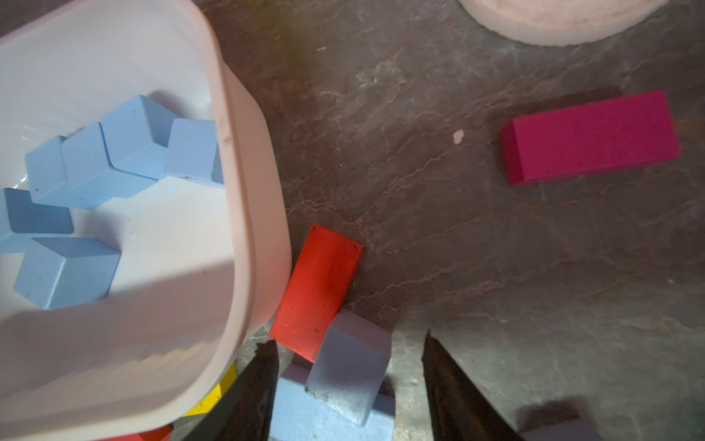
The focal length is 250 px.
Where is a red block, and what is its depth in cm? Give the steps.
Pixel: (610, 135)
Opposite edges: (583, 105), (595, 172)
Apparent size = sqrt((595 - 583)^2 + (172 - 105)^2) = 68 px
True size: about 2.9 cm
Distance = focal length * true size / apparent size = 250 * 2.9 / 68 = 10.7 cm
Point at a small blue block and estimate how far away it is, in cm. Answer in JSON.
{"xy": [138, 124], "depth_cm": 13.7}
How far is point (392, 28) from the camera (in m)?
0.147
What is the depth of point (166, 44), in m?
0.124
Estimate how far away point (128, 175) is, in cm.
14.7
